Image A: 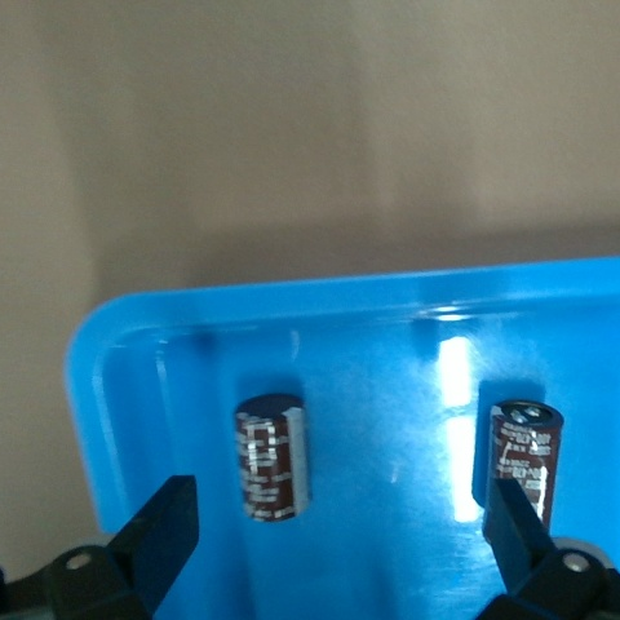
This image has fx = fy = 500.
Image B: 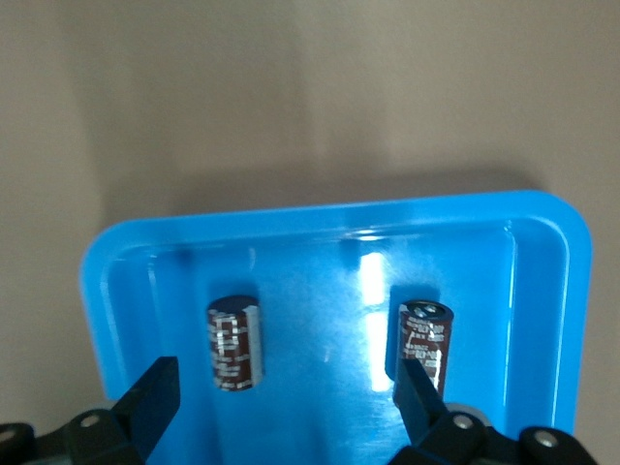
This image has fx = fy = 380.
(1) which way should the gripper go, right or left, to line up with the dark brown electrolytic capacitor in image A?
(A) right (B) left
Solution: A
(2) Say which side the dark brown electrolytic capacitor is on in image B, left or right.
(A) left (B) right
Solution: B
